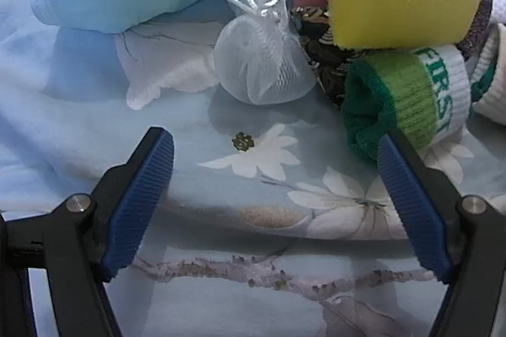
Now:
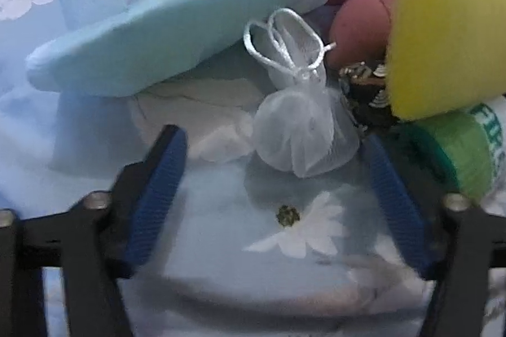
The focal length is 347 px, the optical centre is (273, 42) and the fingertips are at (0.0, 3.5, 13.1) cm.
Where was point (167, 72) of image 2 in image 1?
[149, 12]
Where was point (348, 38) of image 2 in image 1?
out of view
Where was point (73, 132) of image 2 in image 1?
[66, 63]
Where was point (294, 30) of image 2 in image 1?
out of view
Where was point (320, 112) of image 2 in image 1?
[271, 40]
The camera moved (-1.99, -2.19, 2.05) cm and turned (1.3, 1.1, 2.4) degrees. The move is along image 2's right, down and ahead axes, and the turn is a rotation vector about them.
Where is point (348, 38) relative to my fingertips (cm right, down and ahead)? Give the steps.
Same point in image 1: out of view, so can't triangulate
Depth by eye ~ 15.8 cm
Right of the camera = (x - centre x) * depth / focal length = (348 - 273) * 15.8 / 347 = 3.4 cm
Down from the camera = (y - centre y) * depth / focal length = (38 - 42) * 15.8 / 347 = -0.2 cm
From the fingertips = (right, down, depth) - fingertips = (3.4, -0.2, 15.8) - (0.0, 3.5, 13.1) = (3.4, -3.7, 2.7) cm
Between the fingers? no
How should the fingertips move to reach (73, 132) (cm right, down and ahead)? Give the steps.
Same point in image 1: (66, 63)
Lens distortion: too large to triangulate
Depth by eye ~ 13.8 cm
Right of the camera ~ -9.3 cm
Down from the camera ~ 4.2 cm
From the fingertips = (right, down, depth) - fingertips = (-9.3, 4.2, 13.8) - (0.0, 3.5, 13.1) = (-9.3, 0.7, 0.7) cm
Between the fingers? no
